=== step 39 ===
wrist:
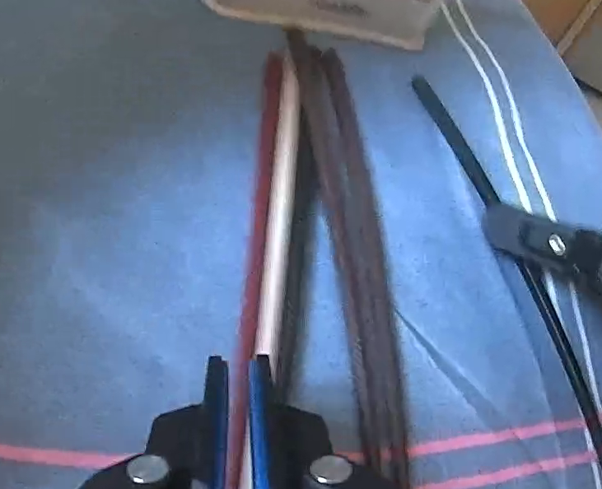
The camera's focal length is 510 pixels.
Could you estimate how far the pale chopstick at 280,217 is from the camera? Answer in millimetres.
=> 180
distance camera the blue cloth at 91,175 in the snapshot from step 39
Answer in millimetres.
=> 165
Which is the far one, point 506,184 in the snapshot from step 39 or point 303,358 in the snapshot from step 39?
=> point 506,184 in the snapshot from step 39
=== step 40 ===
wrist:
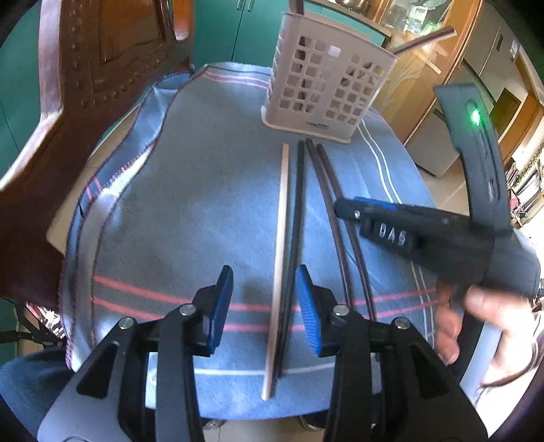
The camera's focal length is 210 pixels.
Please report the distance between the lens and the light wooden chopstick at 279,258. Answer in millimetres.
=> 154
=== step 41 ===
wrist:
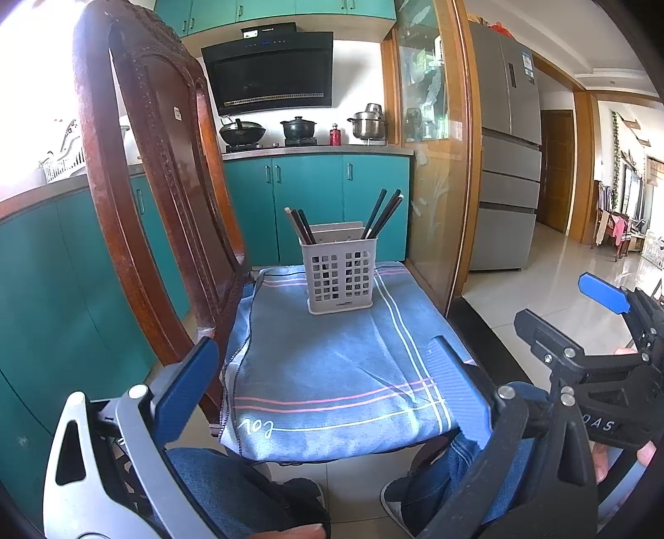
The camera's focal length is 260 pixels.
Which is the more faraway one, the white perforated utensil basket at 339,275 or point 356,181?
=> point 356,181
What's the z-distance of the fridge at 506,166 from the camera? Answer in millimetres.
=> 1258
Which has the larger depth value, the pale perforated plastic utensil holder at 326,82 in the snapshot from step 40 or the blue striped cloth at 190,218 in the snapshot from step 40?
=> pale perforated plastic utensil holder
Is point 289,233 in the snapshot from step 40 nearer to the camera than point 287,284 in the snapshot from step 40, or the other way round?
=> point 287,284 in the snapshot from step 40
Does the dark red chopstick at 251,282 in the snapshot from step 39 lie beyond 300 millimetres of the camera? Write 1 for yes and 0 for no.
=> 0
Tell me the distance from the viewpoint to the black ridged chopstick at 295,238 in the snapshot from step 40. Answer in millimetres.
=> 167
